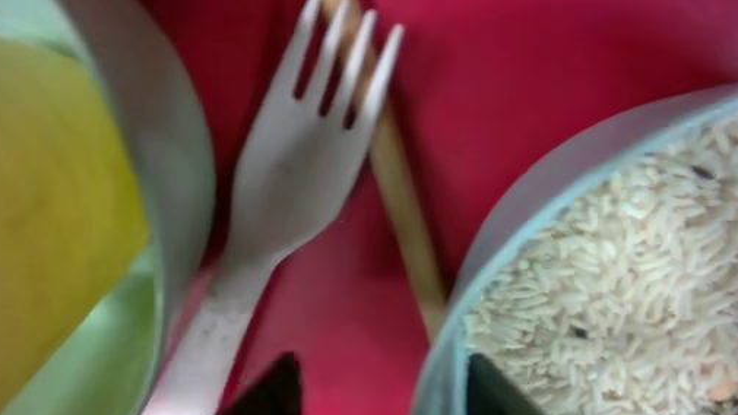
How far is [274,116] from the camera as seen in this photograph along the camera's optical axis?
10.1 cm

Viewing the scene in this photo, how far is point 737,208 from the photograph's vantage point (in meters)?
0.09

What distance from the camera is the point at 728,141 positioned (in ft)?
0.28

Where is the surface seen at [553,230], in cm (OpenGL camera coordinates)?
(3.9, -0.5, -9.8)

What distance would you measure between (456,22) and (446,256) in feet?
0.17

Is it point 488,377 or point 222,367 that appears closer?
point 488,377

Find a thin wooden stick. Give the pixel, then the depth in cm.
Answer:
(380, 160), 10.3 cm

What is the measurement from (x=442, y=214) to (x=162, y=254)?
63 millimetres

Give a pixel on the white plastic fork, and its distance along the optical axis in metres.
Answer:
[287,176], 0.104 metres

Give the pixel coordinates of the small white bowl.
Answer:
[444,338]

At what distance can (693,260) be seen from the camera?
95 mm

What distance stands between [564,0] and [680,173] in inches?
1.60

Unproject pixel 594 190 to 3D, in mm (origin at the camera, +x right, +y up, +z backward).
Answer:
(46, 3, -94)

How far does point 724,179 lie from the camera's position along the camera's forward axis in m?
0.09

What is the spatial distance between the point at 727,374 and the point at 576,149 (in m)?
0.06

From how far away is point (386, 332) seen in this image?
0.12 meters

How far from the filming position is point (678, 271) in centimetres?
9.6

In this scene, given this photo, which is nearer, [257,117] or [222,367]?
[257,117]

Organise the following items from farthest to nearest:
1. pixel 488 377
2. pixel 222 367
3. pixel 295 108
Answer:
pixel 222 367 → pixel 295 108 → pixel 488 377

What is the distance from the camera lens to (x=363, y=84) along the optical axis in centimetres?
9.8
